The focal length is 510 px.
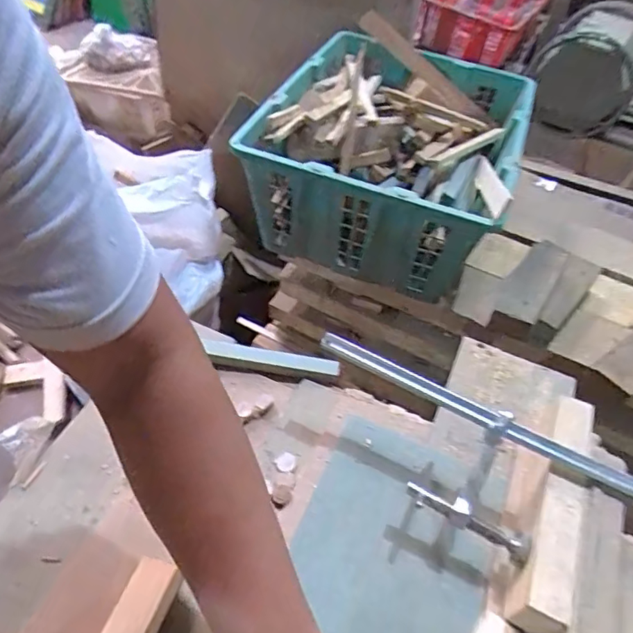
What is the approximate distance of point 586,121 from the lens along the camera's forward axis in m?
1.709

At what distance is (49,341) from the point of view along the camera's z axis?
0.930ft

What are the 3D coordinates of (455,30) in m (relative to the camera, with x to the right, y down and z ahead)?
(0.548, -1.125, 2.001)

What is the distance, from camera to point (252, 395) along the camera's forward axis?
55.2 cm

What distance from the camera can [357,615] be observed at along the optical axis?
42.9 cm

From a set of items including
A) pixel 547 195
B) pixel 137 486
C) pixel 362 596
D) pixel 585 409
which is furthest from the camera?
pixel 547 195

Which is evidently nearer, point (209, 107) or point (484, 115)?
point (484, 115)

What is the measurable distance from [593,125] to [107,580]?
6.265 ft

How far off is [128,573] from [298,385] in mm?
245

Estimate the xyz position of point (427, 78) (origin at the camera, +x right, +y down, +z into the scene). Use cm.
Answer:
(21.4, -45.9, 98.0)

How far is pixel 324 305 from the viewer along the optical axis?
99.2cm

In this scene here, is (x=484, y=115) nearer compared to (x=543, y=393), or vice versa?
(x=543, y=393)

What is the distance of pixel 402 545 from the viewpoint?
459 millimetres

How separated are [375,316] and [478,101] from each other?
0.509m

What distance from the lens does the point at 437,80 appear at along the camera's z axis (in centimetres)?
101.6

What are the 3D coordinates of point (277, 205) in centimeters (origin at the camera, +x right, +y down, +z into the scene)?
(-6.4, -18.1, 82.6)

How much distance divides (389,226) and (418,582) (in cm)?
47.3

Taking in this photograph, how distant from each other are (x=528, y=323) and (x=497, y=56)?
162.0 cm

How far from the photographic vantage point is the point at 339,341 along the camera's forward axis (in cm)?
49.5

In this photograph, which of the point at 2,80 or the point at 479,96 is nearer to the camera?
the point at 2,80

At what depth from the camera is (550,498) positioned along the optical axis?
437 mm

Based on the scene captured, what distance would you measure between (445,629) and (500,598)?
0.056 meters

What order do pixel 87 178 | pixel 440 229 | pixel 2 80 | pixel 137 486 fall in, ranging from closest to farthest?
pixel 2 80 < pixel 87 178 < pixel 137 486 < pixel 440 229
